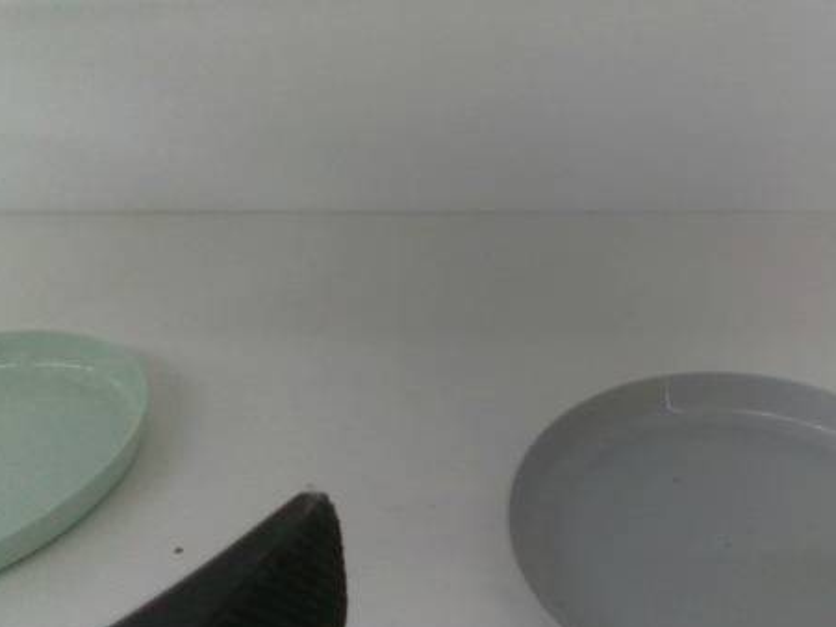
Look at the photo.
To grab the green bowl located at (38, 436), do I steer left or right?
left
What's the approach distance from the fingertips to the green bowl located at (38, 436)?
about 248mm
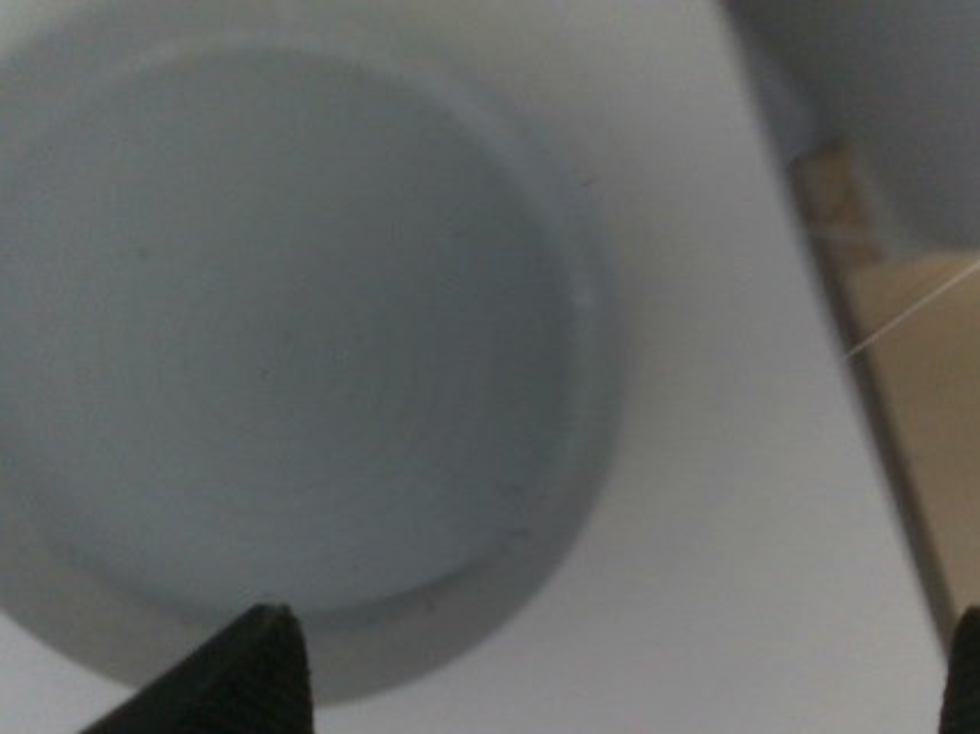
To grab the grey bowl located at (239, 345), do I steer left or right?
left
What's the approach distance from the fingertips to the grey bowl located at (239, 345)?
about 158mm
